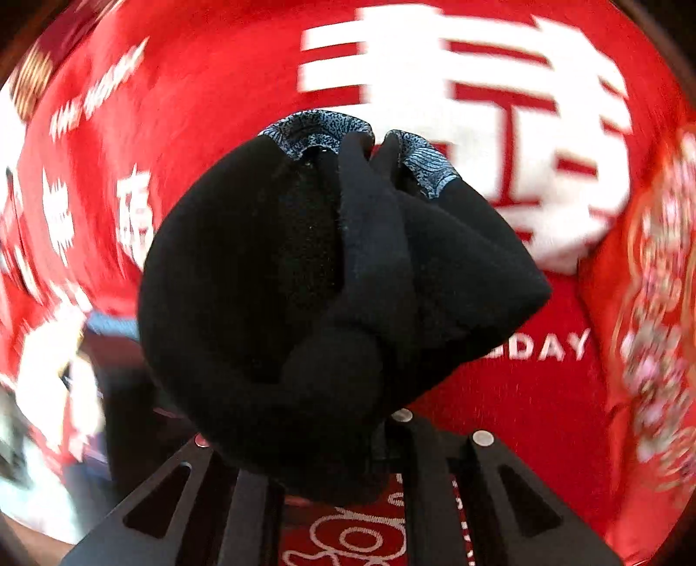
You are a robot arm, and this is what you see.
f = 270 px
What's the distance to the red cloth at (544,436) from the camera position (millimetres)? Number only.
146
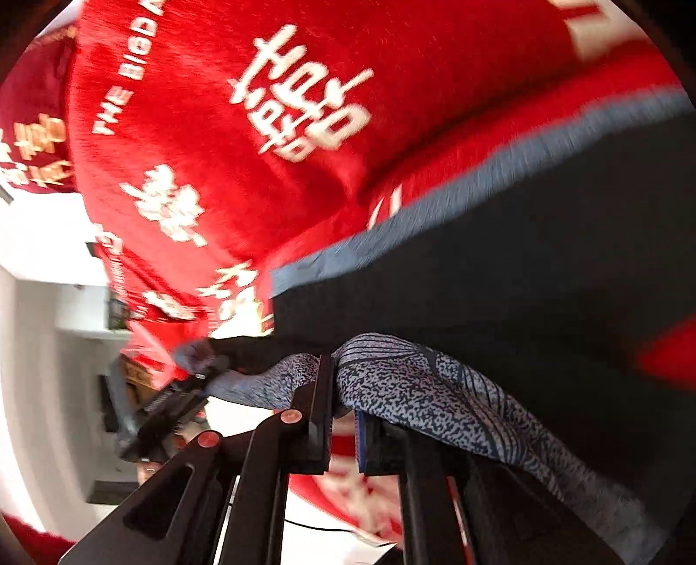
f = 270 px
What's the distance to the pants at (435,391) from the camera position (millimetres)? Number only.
77
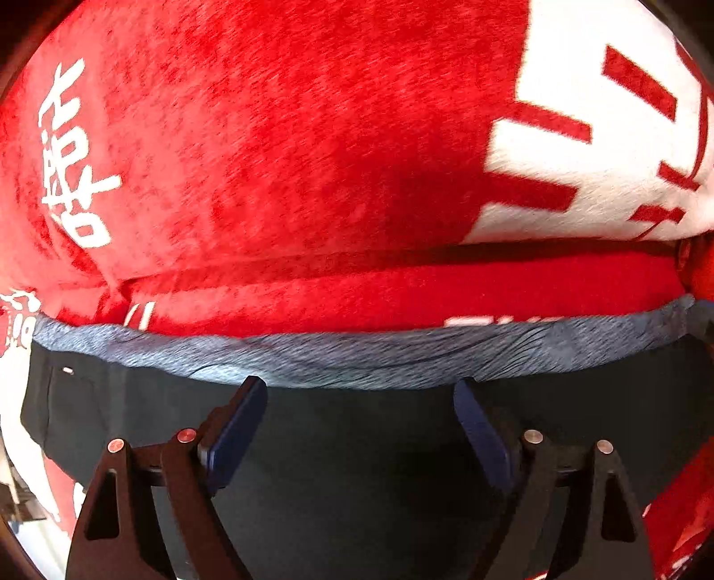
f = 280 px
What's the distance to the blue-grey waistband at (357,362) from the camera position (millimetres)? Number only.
188
